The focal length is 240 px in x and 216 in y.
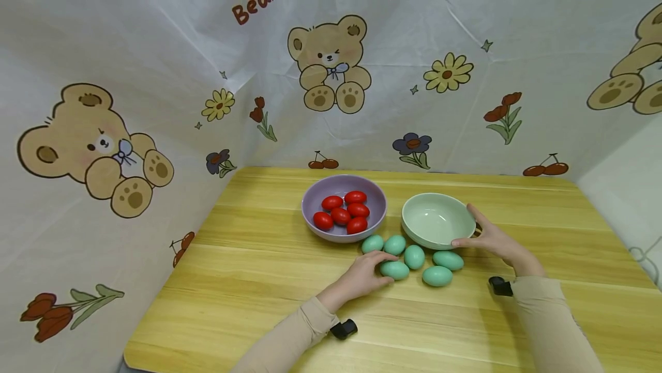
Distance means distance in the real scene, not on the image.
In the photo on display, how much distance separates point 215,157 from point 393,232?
0.530 meters

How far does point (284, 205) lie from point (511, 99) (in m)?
0.613

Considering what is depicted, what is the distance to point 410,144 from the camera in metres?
0.654

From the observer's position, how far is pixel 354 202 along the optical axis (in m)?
0.633

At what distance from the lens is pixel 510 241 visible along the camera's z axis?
43.0 cm

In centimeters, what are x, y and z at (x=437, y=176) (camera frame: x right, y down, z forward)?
(32.1, -3.1, 71.4)

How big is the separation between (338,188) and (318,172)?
166mm

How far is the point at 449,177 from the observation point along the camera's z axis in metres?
0.708

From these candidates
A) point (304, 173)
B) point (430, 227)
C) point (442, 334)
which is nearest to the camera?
point (442, 334)

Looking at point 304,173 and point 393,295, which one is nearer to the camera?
point 393,295

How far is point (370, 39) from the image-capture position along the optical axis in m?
0.495

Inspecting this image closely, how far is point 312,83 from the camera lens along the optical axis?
56.2cm

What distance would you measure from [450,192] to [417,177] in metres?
0.103

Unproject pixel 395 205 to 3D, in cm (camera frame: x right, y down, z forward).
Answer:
(17.8, 5.6, 64.5)

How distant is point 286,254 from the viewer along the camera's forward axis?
58.5cm

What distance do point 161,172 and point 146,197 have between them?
6.0 centimetres

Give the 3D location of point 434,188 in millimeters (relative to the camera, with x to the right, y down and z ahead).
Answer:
(295, 6, 676)

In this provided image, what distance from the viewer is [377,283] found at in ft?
1.489

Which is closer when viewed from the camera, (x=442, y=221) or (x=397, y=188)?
(x=442, y=221)

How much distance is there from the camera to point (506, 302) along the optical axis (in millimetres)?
456

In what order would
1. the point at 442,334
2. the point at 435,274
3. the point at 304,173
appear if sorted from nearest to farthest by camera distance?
the point at 442,334
the point at 435,274
the point at 304,173

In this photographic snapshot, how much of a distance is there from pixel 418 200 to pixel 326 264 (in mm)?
272
